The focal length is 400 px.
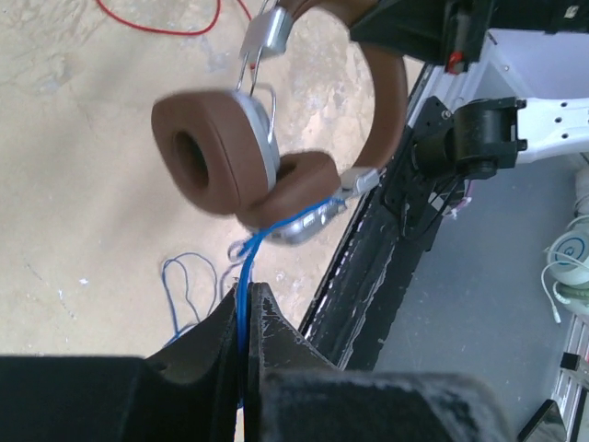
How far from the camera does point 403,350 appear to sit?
540 mm

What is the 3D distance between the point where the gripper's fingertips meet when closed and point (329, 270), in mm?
367

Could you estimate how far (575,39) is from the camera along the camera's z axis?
64.1cm

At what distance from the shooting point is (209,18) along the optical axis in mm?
440

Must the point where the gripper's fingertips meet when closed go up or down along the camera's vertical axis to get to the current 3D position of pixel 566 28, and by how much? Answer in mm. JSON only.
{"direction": "up", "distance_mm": 140}

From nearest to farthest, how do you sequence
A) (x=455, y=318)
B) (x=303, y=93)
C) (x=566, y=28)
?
1. (x=566, y=28)
2. (x=303, y=93)
3. (x=455, y=318)

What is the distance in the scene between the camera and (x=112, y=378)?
0.106 feet

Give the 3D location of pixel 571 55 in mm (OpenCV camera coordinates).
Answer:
(452, -269, 666)

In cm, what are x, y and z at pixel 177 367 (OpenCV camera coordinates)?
(-2.1, 2.7, 7.1)

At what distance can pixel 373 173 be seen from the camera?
0.320m

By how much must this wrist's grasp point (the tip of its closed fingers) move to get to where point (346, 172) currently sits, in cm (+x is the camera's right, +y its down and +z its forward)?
(5.7, -6.5, 17.6)

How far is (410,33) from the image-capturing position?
0.969 feet

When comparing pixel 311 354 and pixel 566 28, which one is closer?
pixel 311 354

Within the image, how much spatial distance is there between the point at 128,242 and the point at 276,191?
208 mm

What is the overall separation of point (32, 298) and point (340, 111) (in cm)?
40.7

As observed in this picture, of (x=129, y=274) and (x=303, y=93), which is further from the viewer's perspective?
(x=303, y=93)

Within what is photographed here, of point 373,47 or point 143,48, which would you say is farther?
point 143,48

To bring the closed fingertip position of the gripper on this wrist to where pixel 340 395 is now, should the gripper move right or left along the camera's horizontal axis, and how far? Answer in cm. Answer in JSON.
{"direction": "right", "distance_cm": 1.9}

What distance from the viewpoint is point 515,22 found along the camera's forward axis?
249 millimetres

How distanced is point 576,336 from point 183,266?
2.496 ft

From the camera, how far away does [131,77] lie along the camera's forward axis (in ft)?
1.282

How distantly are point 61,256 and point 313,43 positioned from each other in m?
0.388

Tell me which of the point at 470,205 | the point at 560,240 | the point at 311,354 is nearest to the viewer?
the point at 311,354

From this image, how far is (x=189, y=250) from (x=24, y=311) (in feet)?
0.510

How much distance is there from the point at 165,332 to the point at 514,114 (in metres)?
0.442

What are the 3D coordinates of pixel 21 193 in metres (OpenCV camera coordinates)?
(-0.241, -0.024, 0.335)

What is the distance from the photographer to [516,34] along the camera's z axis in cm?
67.8
